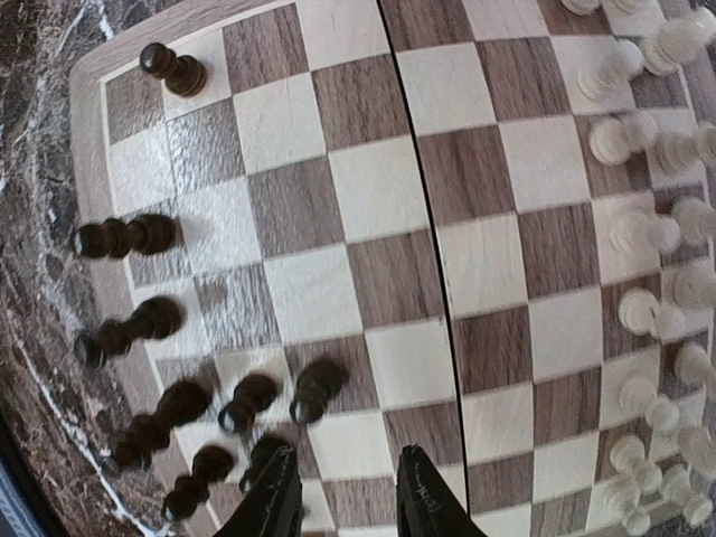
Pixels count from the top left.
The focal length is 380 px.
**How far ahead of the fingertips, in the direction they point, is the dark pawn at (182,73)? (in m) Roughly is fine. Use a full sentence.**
In the gripper's forward direction, the gap from the tips to the dark pawn at (182,73) measures 0.07 metres.

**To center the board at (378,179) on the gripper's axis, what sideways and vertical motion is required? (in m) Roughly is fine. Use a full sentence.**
To line the gripper up with the board at (378,179) in its own frame, it should move 0.01 metres right and 0.06 metres up.

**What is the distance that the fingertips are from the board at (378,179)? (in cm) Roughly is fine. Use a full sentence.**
The separation between the fingertips and the board at (378,179) measures 9 centimetres.

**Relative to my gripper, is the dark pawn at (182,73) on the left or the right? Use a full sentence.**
The dark pawn at (182,73) is positioned to the gripper's left.

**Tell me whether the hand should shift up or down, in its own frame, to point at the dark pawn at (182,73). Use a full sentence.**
To aim directly at the dark pawn at (182,73), the end effector must shift, in its own frame, up.

